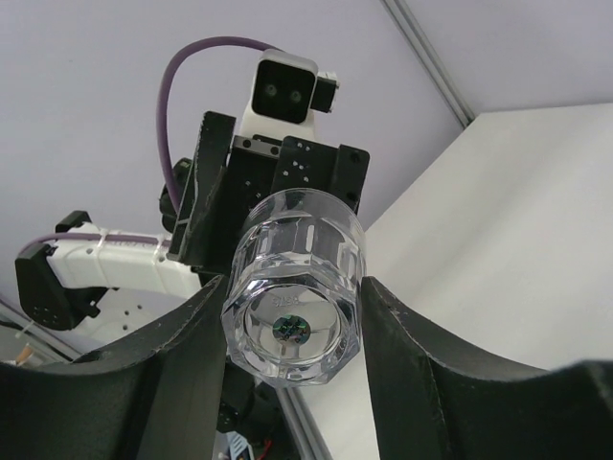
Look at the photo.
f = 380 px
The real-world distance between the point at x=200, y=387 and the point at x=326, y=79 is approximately 0.226 meters.
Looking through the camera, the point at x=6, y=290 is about 0.742 meters away.
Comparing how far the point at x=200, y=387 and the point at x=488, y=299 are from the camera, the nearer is the point at x=200, y=387.
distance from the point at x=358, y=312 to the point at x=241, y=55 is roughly 0.754 meters
